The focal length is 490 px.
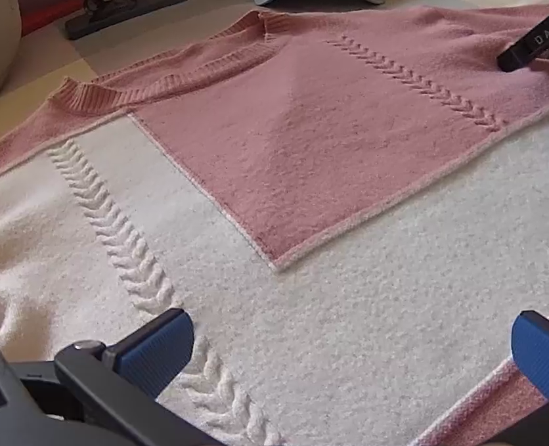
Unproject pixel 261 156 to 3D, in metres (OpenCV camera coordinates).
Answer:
(-0.008, -0.038, 0.284)

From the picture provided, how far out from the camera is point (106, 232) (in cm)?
25.3

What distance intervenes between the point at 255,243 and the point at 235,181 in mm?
52

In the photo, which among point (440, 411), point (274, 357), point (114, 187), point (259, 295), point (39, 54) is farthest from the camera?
point (39, 54)

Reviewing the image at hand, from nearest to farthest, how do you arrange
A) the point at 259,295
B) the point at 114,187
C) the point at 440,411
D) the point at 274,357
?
the point at 440,411, the point at 274,357, the point at 259,295, the point at 114,187

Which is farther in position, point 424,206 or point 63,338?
point 424,206

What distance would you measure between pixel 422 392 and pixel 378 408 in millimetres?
18

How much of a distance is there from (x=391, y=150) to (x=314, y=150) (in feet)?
0.15

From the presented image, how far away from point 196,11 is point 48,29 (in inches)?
8.87

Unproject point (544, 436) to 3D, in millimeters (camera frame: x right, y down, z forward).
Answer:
(38, 33, 60)

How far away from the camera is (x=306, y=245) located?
22.9 cm

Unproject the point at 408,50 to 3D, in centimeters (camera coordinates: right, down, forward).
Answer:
(11.1, -14.6, 38.5)

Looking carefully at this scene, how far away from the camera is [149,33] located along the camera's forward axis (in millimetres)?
493

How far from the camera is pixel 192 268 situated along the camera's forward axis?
0.747ft

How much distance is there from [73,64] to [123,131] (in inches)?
7.29

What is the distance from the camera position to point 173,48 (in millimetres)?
449

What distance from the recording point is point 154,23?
1.689ft

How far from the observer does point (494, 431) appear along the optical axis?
0.494ft

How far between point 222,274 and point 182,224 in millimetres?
44

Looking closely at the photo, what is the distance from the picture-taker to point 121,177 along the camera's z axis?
11.56 inches

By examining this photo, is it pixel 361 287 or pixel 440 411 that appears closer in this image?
pixel 440 411

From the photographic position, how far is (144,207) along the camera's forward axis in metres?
0.27

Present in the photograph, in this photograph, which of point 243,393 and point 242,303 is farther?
point 242,303
